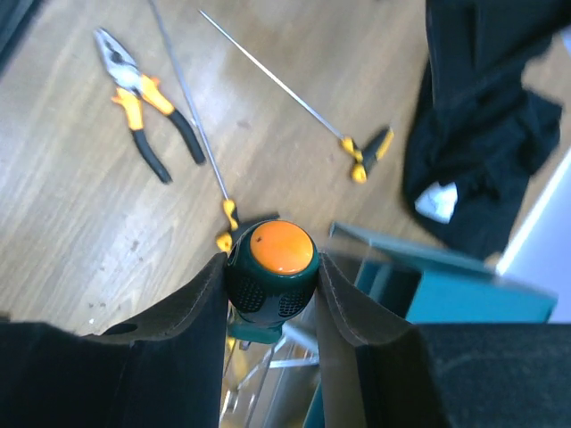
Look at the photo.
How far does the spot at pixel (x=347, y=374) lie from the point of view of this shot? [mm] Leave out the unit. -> 70
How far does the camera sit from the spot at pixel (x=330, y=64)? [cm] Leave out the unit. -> 39.2
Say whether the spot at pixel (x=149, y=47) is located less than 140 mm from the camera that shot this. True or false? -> False.
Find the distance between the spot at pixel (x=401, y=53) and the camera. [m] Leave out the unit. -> 0.424
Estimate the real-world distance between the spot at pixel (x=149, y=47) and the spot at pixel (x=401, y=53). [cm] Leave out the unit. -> 28.8
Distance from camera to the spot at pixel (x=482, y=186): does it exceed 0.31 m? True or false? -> True.
